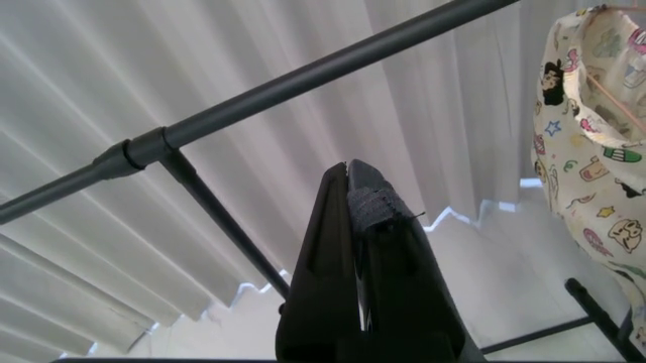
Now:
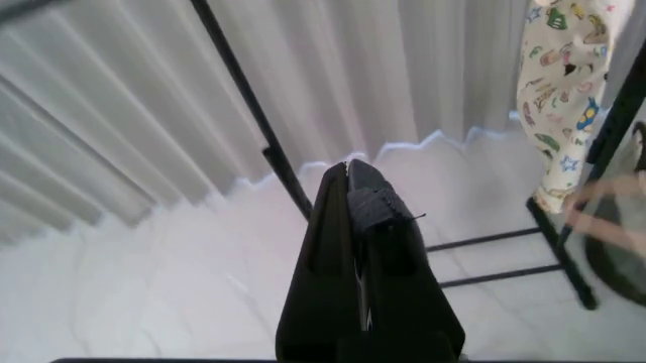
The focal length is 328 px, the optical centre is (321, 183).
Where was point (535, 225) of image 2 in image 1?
[584, 313]
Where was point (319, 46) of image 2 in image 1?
[315, 149]
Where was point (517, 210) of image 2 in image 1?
[556, 294]
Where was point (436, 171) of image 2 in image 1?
[455, 255]
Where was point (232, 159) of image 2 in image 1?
[234, 267]
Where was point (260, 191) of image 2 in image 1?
[267, 294]
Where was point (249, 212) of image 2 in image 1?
[258, 324]
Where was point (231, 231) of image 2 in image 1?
[240, 350]
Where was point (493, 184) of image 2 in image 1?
[521, 264]
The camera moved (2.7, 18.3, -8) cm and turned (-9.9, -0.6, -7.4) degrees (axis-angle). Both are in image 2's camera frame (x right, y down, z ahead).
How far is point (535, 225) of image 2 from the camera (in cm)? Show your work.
In image 1: (584, 313)
Lens distortion: small
Without the rotation = (584, 313) rotated by (9.9, 0.6, 7.4) degrees = (559, 283)
Parallax in y = 283 - 225 = 58 px
Pixels from centre = 283 - 183 = 100 px
Depth = (focal length × move down - pixels from centre × move ahead) / parallax = (328 × 18.3 - 100 × (-8)) / 58 = (6002.4 - (-800)) / 58 = 6802.4 / 58 = 117.3 cm
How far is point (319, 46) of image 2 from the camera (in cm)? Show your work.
In image 1: (315, 149)
Lens distortion: small
Without the rotation = (315, 149) rotated by (9.9, 0.6, 7.4) degrees = (327, 90)
Parallax in y = 90 - 46 = 44 px
Pixels from centre = 90 - 183 = -93 px
Depth = (focal length × move down - pixels from centre × move ahead) / parallax = (328 × 18.3 - (-93) × (-8)) / 44 = (6002.4 - 744) / 44 = 5258.4 / 44 = 119.5 cm
